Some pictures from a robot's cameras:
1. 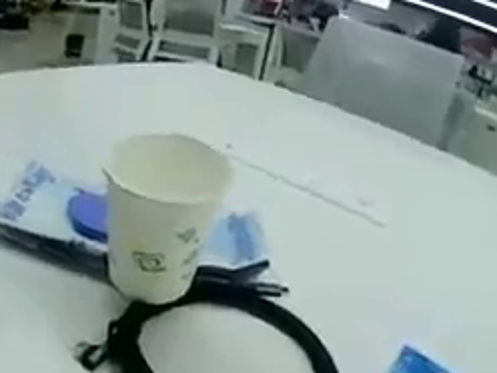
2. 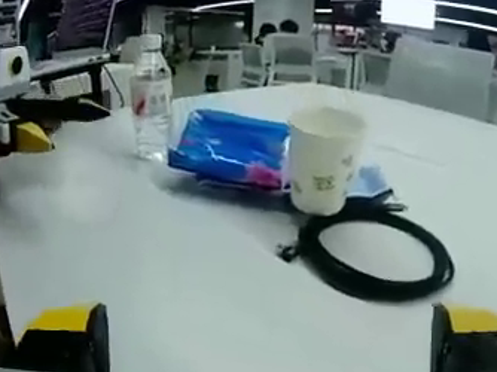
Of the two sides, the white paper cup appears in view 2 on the right.
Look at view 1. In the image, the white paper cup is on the left.
